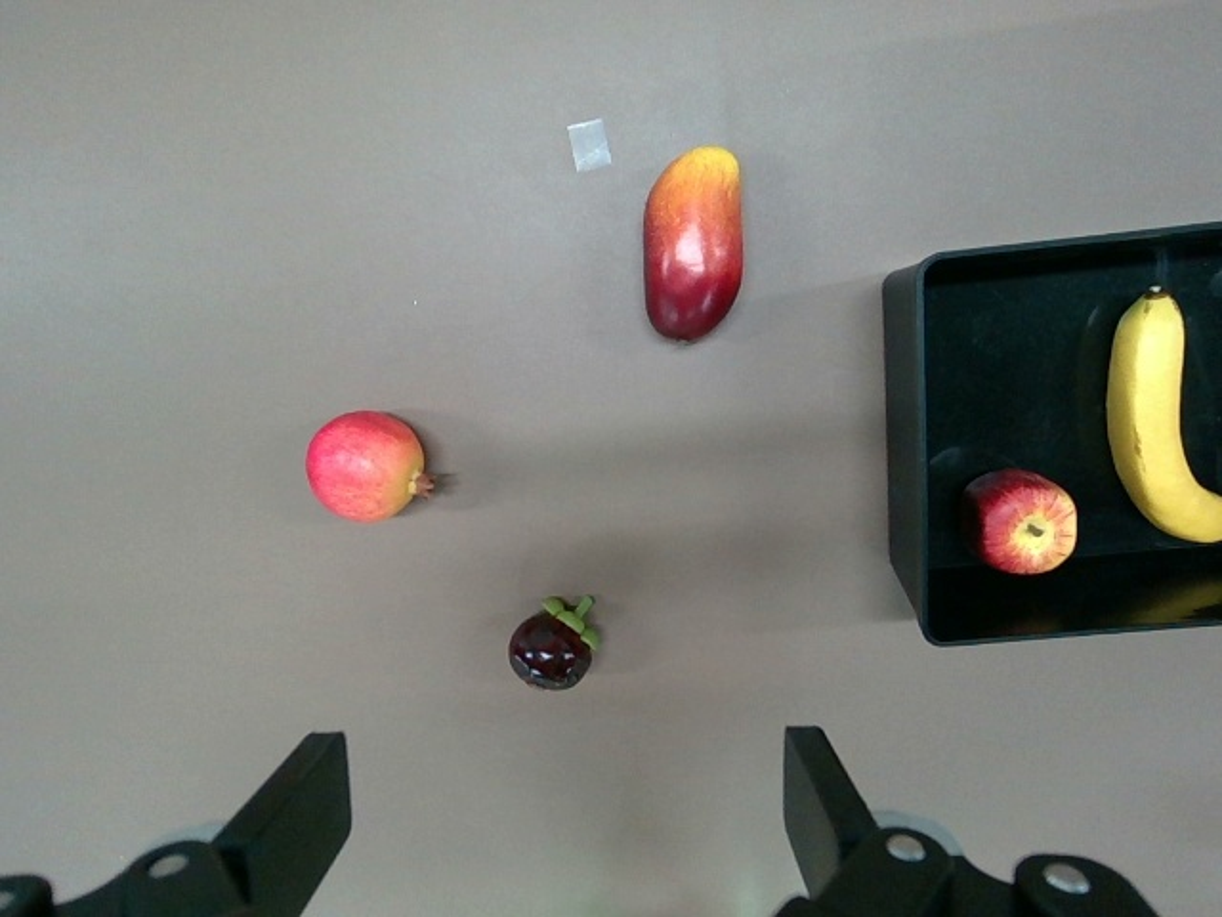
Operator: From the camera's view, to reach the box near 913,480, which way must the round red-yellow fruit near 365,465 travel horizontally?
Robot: Right.
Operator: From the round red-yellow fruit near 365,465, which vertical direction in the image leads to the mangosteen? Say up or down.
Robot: Down.
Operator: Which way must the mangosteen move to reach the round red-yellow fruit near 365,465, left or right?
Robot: Left.
